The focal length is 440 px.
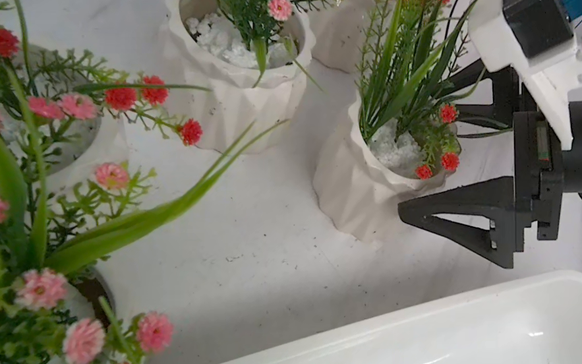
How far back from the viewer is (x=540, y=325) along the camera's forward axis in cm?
32.1

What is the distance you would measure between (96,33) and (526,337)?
38.1 centimetres

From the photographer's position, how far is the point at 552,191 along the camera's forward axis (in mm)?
222

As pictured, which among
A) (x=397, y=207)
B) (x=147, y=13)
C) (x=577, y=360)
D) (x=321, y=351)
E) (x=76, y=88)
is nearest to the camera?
(x=76, y=88)

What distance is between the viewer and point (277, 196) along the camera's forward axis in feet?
1.111

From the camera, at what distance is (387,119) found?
300 mm

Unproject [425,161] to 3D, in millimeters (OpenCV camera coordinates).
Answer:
(89, -13, 284)

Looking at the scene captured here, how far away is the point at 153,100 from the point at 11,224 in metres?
0.059

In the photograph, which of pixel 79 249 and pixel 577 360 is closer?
pixel 79 249

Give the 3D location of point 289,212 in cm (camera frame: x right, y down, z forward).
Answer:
(0.2, 2.1, 33.5)

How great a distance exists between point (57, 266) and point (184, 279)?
14.2 centimetres

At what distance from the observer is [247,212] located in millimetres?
328

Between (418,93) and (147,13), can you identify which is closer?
(418,93)

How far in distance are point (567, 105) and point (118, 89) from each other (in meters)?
0.215

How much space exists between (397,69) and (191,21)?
127 mm

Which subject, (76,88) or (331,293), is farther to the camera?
(331,293)

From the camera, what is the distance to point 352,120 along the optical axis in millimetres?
285

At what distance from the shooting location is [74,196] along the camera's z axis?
17.5 centimetres

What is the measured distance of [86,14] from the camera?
1.201 ft

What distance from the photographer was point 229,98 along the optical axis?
29.4cm

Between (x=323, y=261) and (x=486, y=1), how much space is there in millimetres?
195

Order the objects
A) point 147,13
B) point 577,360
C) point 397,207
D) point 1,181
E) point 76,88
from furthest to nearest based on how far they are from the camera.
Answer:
1. point 147,13
2. point 577,360
3. point 397,207
4. point 76,88
5. point 1,181

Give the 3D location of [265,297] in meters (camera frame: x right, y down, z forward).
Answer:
(-0.013, 0.070, 0.305)
